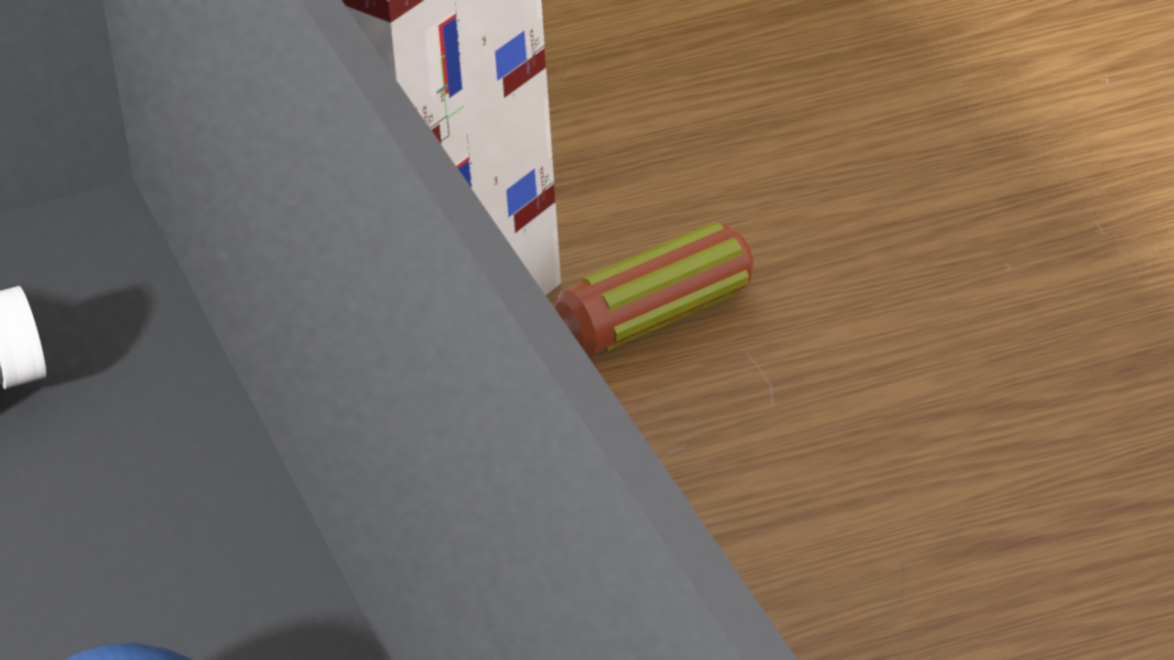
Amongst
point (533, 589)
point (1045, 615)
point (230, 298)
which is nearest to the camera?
point (533, 589)

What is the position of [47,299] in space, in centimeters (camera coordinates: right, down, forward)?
(-18.1, -1.0, 100.1)

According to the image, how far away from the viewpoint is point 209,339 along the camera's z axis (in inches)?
38.52

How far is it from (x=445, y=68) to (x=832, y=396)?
6.37 inches

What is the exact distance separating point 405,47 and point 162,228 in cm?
17.7

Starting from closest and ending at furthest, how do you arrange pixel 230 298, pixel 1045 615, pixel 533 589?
pixel 533 589, pixel 1045 615, pixel 230 298

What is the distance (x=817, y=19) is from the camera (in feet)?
3.683

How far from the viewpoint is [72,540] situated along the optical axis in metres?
0.902

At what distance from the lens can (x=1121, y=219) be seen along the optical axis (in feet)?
3.316

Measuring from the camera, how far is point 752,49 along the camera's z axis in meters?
1.108

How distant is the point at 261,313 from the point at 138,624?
0.326 feet

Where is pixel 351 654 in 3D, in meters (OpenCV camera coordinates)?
(-0.067, 0.093, 0.856)

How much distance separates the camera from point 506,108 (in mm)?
936

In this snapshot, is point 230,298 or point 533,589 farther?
point 230,298

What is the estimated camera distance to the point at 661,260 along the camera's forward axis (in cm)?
96.6

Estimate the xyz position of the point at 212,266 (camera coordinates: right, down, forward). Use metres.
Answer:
(-0.119, -0.020, 0.951)

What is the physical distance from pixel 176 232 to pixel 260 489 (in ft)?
0.401

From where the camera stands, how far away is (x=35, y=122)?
1027 millimetres

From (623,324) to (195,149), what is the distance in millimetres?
147

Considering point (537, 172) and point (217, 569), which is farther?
point (537, 172)

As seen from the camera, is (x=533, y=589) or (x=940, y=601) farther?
(x=940, y=601)

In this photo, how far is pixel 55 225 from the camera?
3.396ft

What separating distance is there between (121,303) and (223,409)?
0.071 metres
